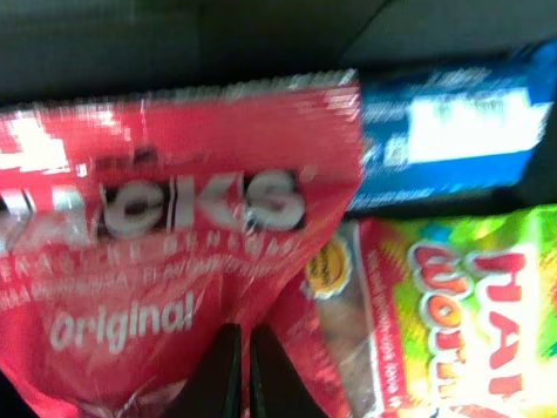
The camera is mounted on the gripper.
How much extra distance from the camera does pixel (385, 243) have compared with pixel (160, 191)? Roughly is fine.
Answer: approx. 4 centimetres
